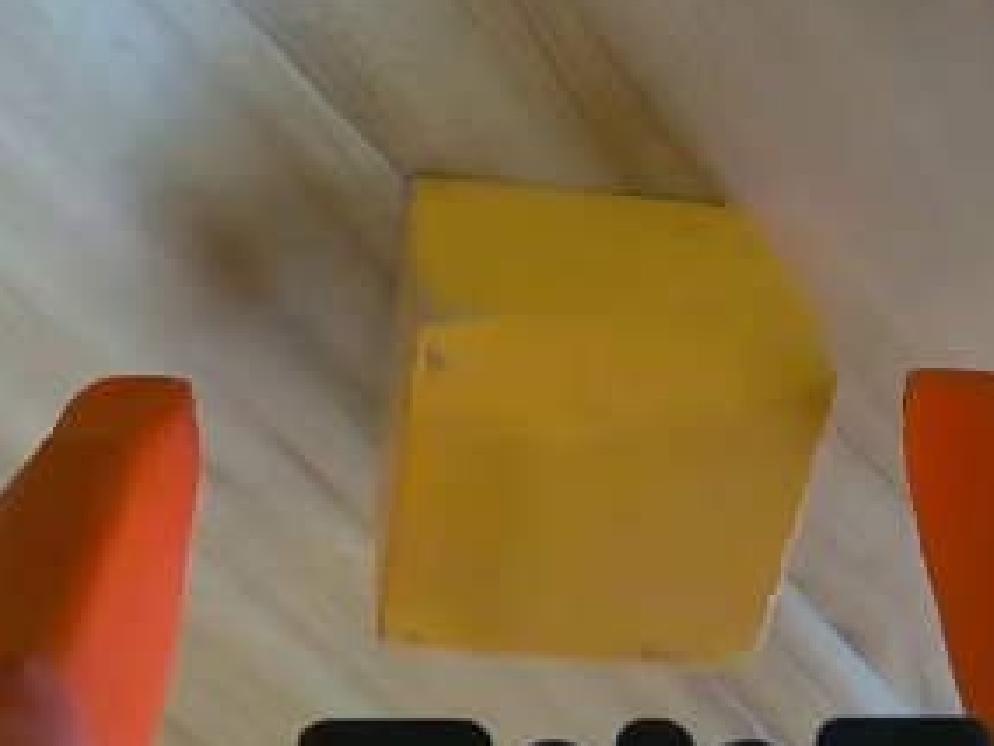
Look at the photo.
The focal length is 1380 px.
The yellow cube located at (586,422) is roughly 4 cm across.
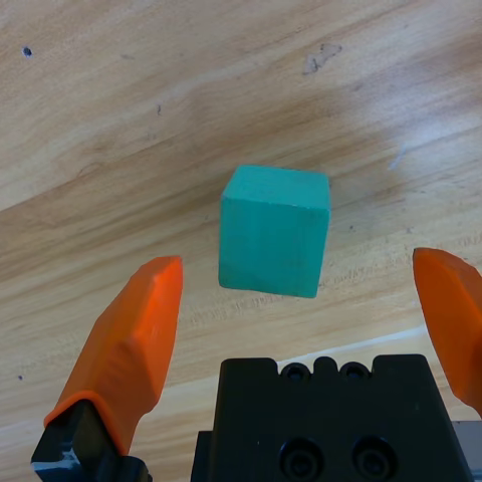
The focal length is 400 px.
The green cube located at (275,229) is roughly 4 cm across.
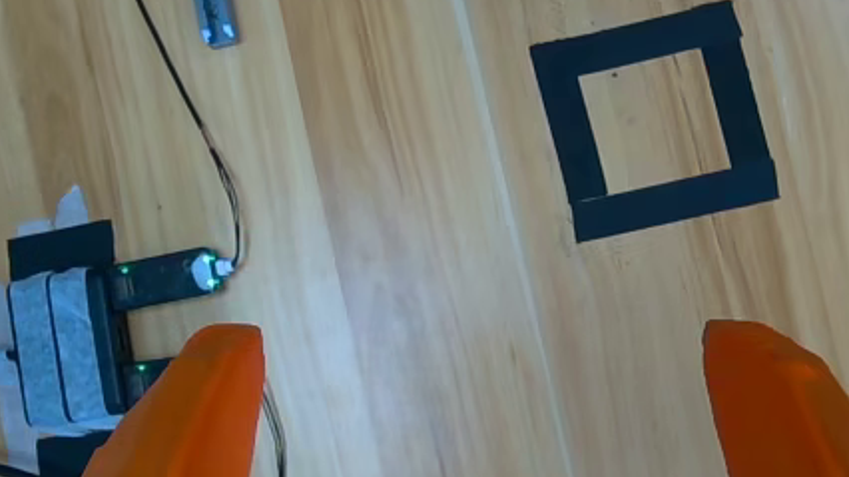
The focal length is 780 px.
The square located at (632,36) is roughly 10 cm across.
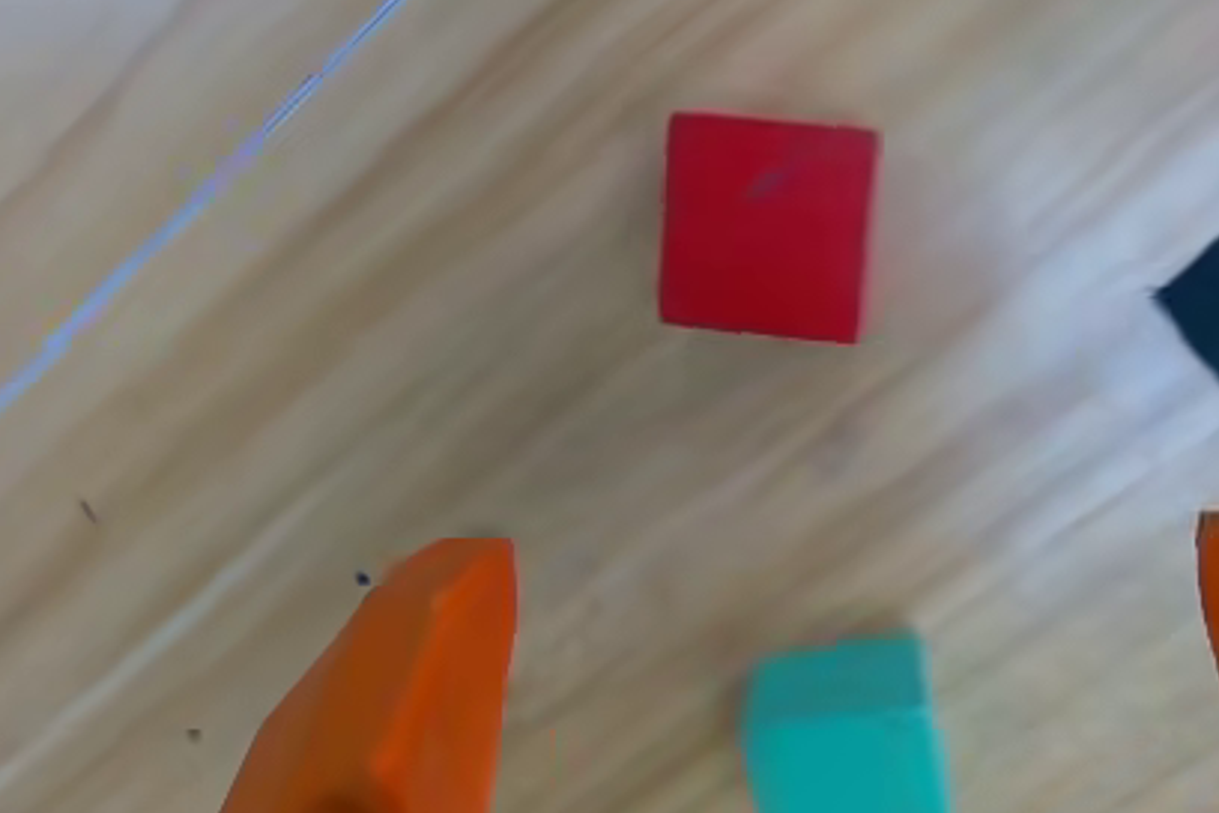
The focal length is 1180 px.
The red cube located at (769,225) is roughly 4 cm across.
